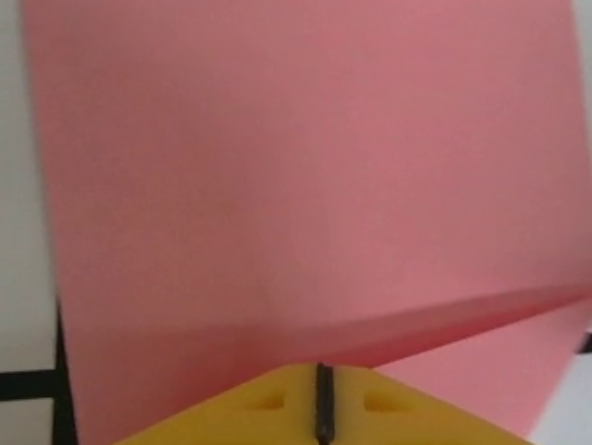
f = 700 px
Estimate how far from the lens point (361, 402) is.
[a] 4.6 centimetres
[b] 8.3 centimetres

b

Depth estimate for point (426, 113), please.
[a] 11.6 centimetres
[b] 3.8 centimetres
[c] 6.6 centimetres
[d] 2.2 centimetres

a

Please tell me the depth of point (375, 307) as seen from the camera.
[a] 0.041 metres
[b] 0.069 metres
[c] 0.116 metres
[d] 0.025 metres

c

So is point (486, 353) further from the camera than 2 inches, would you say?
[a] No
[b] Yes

b

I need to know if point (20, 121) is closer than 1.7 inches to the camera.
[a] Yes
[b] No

b

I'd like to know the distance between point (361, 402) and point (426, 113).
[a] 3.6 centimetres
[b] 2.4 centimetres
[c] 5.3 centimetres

c

